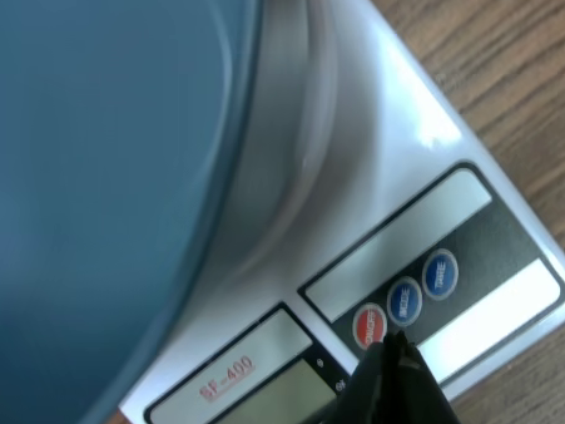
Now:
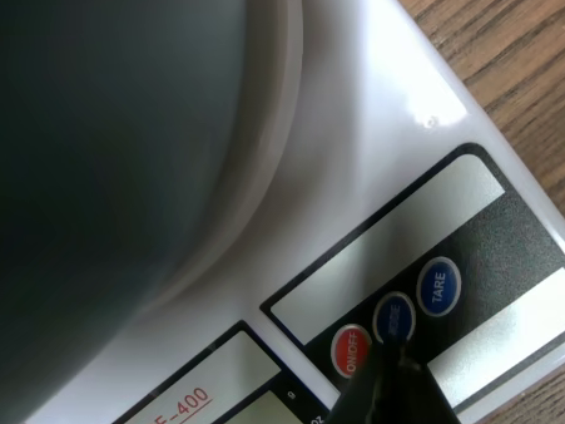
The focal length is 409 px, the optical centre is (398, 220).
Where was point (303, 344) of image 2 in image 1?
[331, 321]
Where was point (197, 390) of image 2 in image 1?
[243, 358]
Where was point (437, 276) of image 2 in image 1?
[439, 266]
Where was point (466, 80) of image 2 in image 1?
[462, 110]
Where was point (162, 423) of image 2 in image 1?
[214, 386]
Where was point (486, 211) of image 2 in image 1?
[477, 214]
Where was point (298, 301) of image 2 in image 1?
[328, 286]
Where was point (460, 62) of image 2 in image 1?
[458, 95]
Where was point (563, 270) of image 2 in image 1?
[538, 261]
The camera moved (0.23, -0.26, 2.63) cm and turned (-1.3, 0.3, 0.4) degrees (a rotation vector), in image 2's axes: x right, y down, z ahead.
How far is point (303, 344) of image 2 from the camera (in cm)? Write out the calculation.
In image 1: (331, 321)
Lens distortion: small
With the camera's turn undone = (331, 321) rotated by (1.3, -0.3, -0.4) degrees = (330, 312)
Parallax in y = 312 - 344 = -32 px
Pixels from centre = 312 - 220 = 92 px
Depth = (focal length * move down - pixels from centre * move ahead) / parallax = (409 * (-0.26) - 92 * 2.63) / (-32) = (-106.34 - 241.96) / (-32) = -348.3 / (-32) = 10.9 cm
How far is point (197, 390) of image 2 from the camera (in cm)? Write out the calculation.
In image 1: (243, 358)
Lens distortion: small
With the camera's turn undone = (243, 358) rotated by (1.3, -0.3, -0.4) degrees = (243, 349)
Parallax in x = 243 - 197 = 46 px
Pixels from centre = 243 - 398 = -155 px
Depth = (focal length * move right - pixels from centre * move ahead) / parallax = (409 * 0.23 - (-155) * 2.63) / 46 = (94.07 - (-407.65)) / 46 = 501.72 / 46 = 10.9 cm
